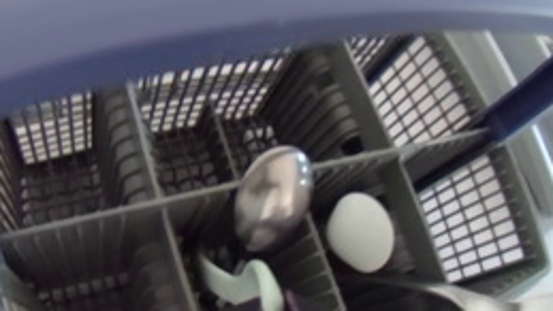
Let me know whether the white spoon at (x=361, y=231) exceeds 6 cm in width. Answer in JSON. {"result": false}
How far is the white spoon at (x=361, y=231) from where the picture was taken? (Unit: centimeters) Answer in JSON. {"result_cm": 16.7}
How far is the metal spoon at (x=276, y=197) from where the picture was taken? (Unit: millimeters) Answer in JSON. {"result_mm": 162}
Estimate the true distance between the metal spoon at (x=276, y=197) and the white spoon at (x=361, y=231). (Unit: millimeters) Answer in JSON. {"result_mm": 33}
